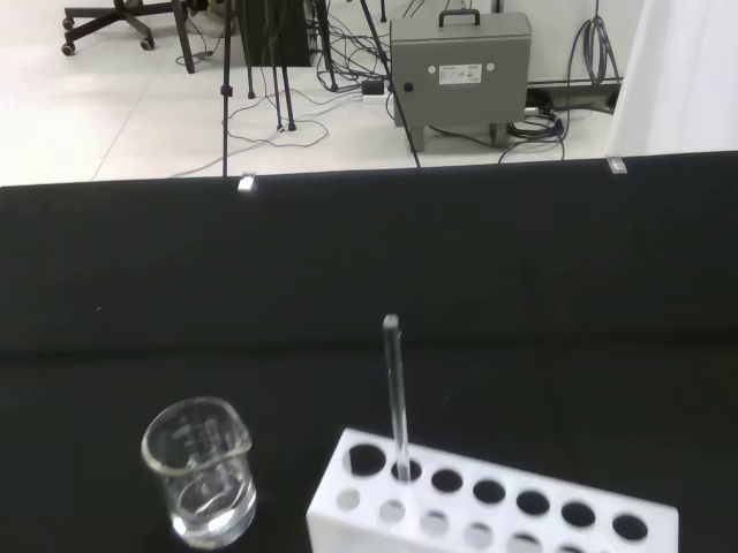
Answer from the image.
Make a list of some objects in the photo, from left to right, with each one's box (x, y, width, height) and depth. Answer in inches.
- glass beaker: [142, 397, 114, 153], 22.0 in
- white test tube rack: [307, 429, 371, 124], 18.2 in
- black power adapter: [361, 79, 23, 17], 109.9 in
- glass stirring rod: [383, 315, 28, 168], 15.1 in
- gray metal box: [391, 10, 141, 141], 89.8 in
- white curtain: [609, 0, 129, 157], 64.7 in

